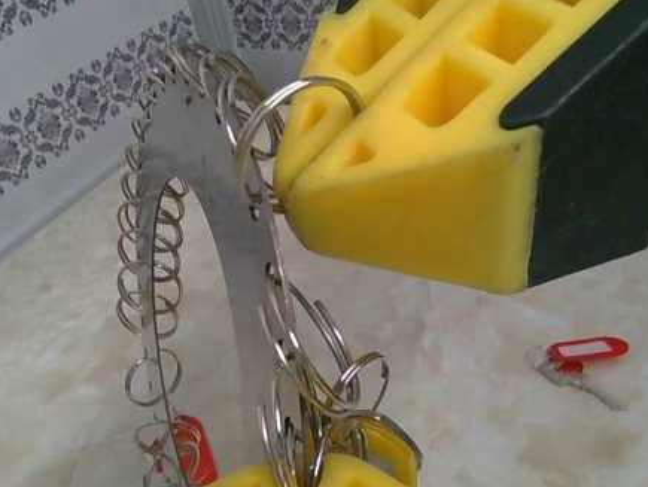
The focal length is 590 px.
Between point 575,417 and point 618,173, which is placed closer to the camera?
point 618,173

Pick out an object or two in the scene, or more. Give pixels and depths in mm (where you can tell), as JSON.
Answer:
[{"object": "keyring", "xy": [253, 118]}, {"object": "yellow-tagged key", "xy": [395, 441]}, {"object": "loose red-tagged key", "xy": [584, 353], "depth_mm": 374}]

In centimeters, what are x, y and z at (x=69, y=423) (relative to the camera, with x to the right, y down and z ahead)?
(-18.0, 12.7, 39.8)

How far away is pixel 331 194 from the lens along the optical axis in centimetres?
9.0

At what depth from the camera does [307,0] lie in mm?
738

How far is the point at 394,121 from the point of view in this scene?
0.088 m

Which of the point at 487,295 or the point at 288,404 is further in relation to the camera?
the point at 487,295

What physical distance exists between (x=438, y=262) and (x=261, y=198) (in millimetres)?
31

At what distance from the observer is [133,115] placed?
29.05 inches

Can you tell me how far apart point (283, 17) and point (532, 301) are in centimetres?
51.9

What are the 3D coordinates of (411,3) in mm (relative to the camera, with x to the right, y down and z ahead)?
(15, -41, 104)

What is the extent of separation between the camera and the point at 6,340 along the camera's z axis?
0.476m

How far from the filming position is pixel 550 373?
375 mm

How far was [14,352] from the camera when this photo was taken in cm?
46.4

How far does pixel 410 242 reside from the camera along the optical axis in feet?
0.307

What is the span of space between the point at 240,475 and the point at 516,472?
0.948 feet

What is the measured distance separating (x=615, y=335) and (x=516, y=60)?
357mm

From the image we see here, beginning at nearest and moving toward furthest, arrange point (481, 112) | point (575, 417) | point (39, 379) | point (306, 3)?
point (481, 112)
point (575, 417)
point (39, 379)
point (306, 3)
